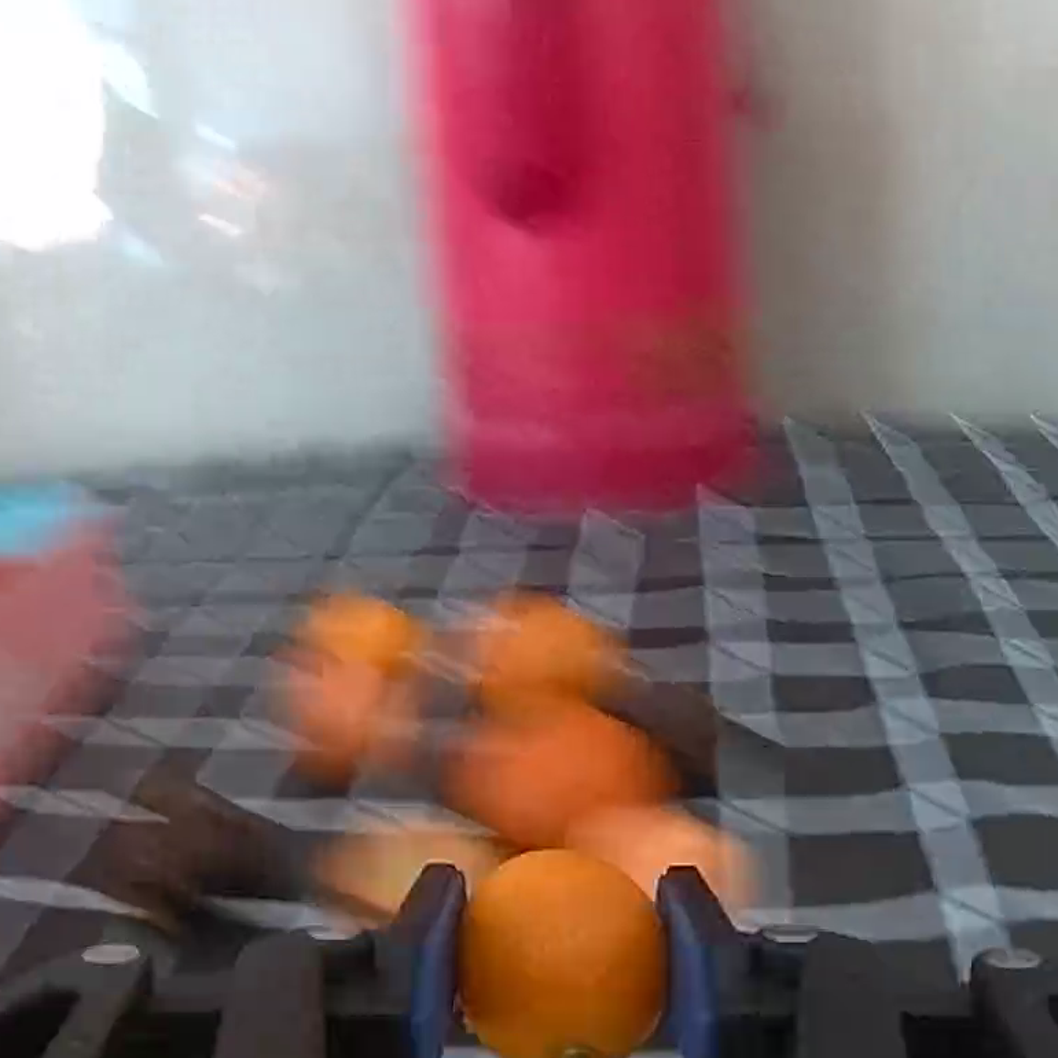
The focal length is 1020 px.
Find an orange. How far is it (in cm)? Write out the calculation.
Pixel: (529, 778)
Edges: (457, 810), (641, 732)
Apparent span = √((641 − 457)² + (810 − 732)²) = 200 px
Real span ≈ 4.4 cm
Distance from the camera = focal length × real span ÷ apparent span = 1020 × 4.4 ÷ 200 = 22.4 cm
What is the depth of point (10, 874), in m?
0.23
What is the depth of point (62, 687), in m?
0.31
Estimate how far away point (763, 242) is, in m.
0.50
